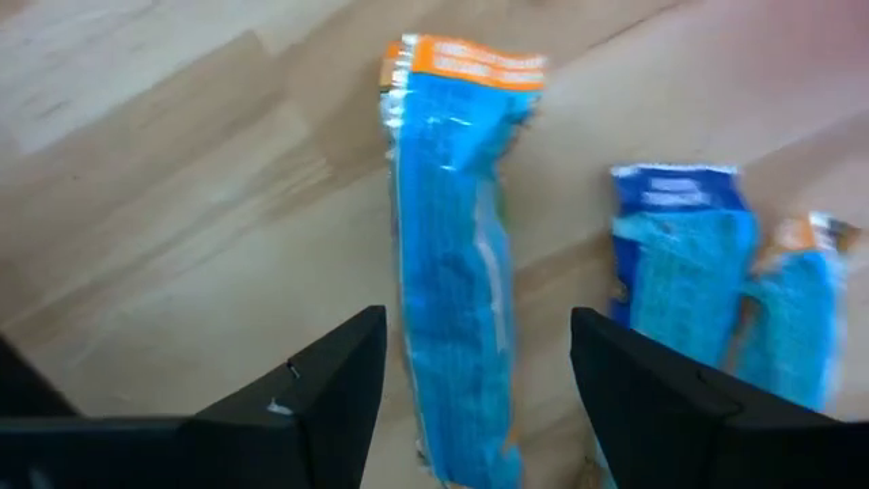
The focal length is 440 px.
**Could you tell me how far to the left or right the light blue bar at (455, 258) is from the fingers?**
6 millimetres to the left

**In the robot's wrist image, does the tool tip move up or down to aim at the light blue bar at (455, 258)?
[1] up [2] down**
[1]

